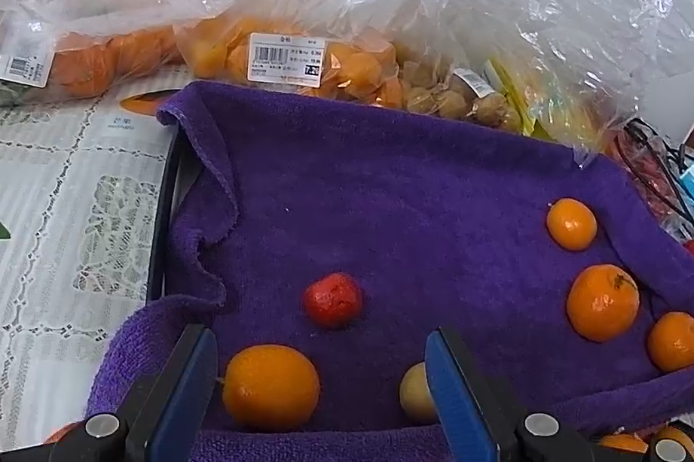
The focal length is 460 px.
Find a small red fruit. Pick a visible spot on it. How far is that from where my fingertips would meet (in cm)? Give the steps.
Where the fingertips would meet: pixel (320, 337), depth ≈ 13.1 cm
Small red fruit: pixel (335, 297), depth ≈ 18.6 cm
Forward = object depth − fingertip depth = 18.6 − 13.1 = 5.5 cm
Right of the fingertips ≈ 0.6 cm
Down from the fingertips ≈ -0.2 cm
Total distance = √(forward² + right² + down²) = √(5.5² + 0.6² + (-0.2)²) = 5.5 cm
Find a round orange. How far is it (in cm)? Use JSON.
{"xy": [603, 297], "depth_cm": 21.2}
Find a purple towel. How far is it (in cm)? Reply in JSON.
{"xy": [432, 212], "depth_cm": 27.4}
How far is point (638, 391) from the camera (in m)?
0.167
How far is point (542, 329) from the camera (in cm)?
22.6
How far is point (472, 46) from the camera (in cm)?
32.2
